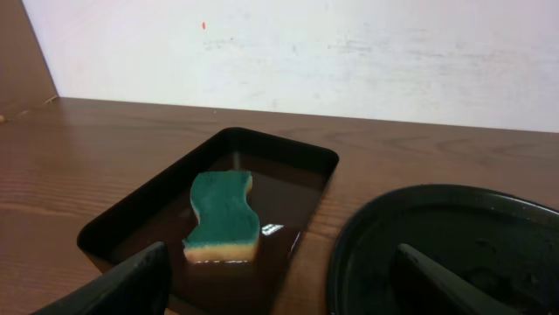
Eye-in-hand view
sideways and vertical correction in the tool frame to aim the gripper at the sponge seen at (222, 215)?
2.4 in left, 4.4 in down
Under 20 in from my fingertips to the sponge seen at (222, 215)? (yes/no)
yes
